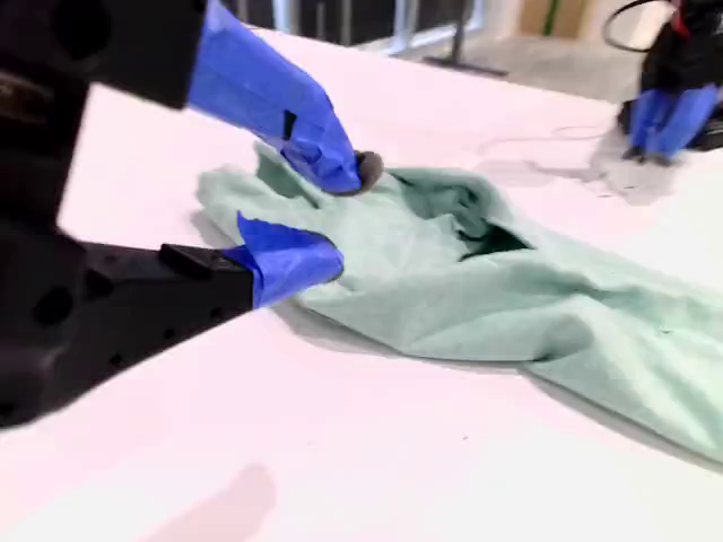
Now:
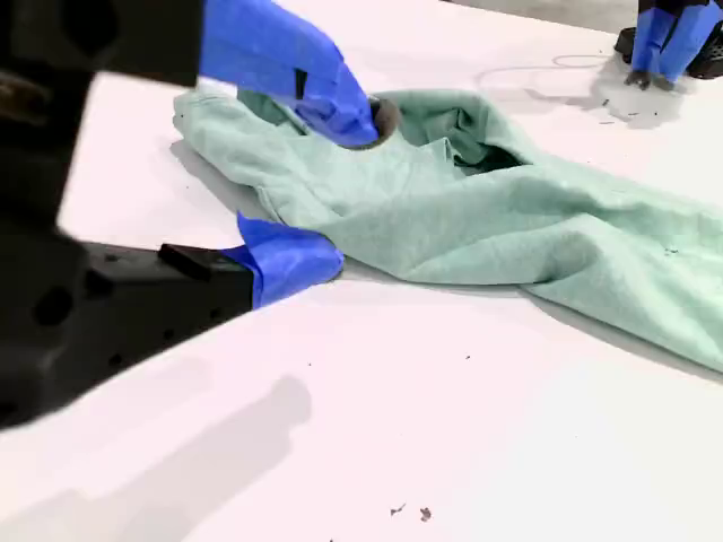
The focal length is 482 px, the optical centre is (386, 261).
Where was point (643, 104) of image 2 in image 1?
[641, 177]
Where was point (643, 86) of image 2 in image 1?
[642, 160]
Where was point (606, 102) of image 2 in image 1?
[604, 174]
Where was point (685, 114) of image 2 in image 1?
[681, 188]
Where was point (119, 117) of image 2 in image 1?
[144, 189]
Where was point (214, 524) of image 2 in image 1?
out of view
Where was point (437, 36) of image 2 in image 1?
[445, 107]
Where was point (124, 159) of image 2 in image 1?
[146, 231]
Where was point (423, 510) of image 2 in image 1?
out of view
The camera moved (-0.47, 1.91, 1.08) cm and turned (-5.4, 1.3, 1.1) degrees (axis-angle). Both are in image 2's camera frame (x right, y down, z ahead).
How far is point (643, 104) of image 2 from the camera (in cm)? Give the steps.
Same point in image 1: (641, 177)
Lens distortion: too large to triangulate
Depth: about 39.9 cm
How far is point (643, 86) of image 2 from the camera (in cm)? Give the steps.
Same point in image 1: (642, 160)
Lens distortion: too large to triangulate
Depth: about 42.4 cm
